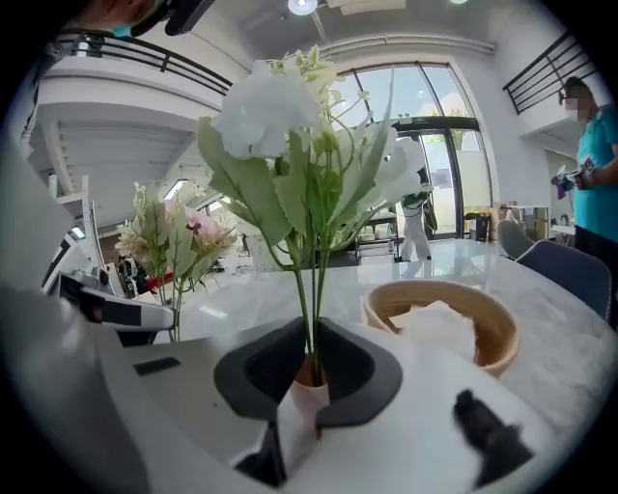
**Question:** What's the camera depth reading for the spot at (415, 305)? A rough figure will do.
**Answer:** 0.24 meters.

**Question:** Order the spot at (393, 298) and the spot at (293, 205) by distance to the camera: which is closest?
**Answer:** The spot at (293, 205).

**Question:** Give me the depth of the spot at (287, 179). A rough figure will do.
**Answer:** 0.08 meters.

